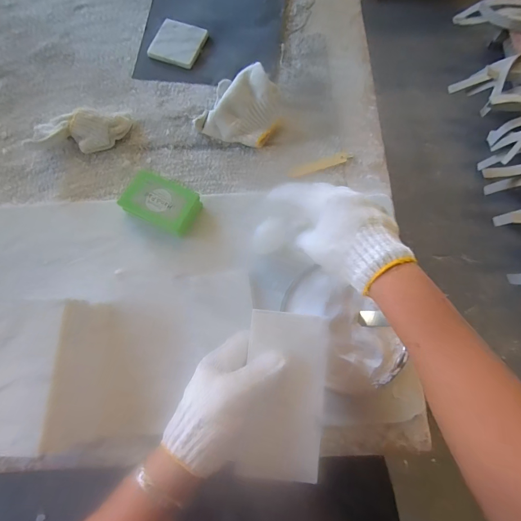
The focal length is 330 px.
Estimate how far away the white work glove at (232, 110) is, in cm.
48.8
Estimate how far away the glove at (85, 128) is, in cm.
48.6
